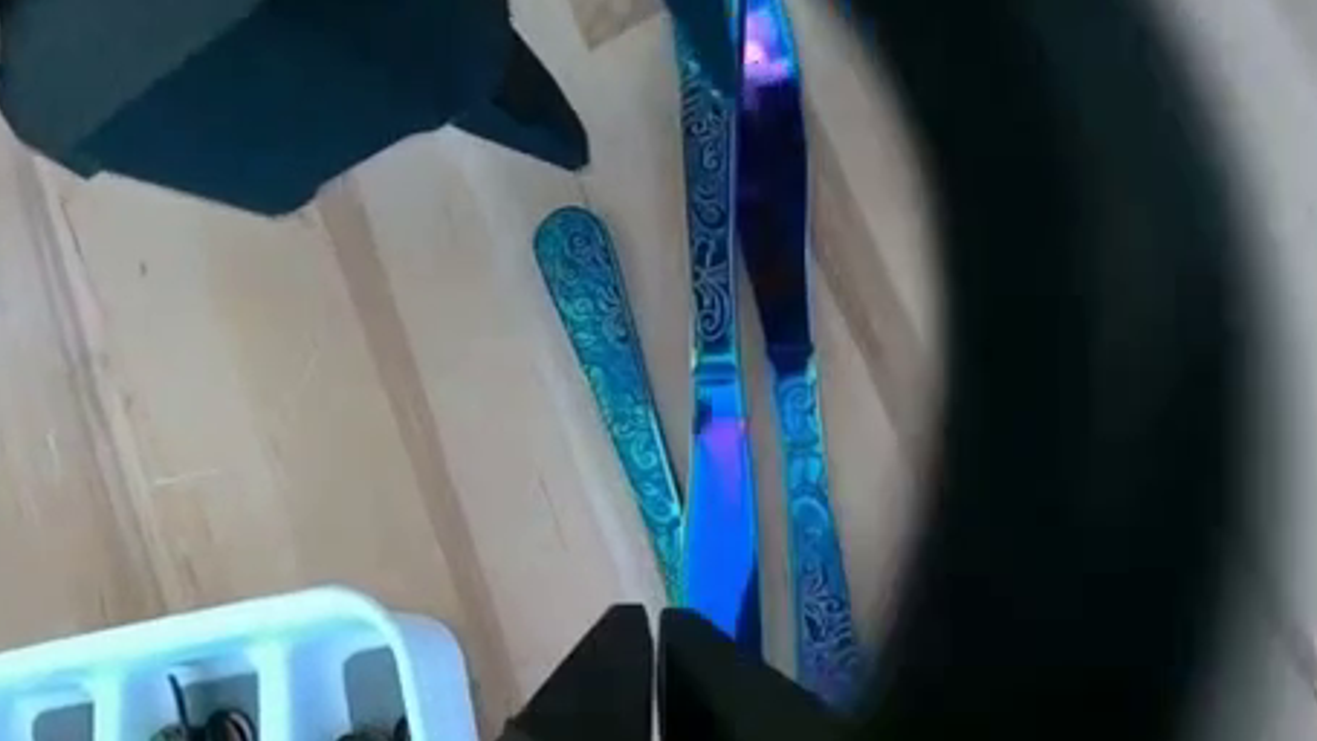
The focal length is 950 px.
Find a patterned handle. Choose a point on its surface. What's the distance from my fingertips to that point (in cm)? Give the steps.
Where the fingertips would meet: at (659, 648), depth ≈ 10.9 cm
Patterned handle: at (577, 256), depth ≈ 24.1 cm
Ahead = object depth - fingertip depth = 24.1 - 10.9 = 13.2 cm
Right of the fingertips ≈ -0.8 cm
Down from the fingertips ≈ -7.8 cm
Distance = √(ahead² + right² + down²) = √(13.2² + (-0.8)² + (-7.8)²) = 15.4 cm
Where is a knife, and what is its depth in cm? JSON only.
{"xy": [768, 175], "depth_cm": 22.4}
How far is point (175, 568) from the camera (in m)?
0.284
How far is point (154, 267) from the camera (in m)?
0.290
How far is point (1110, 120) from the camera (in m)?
0.201
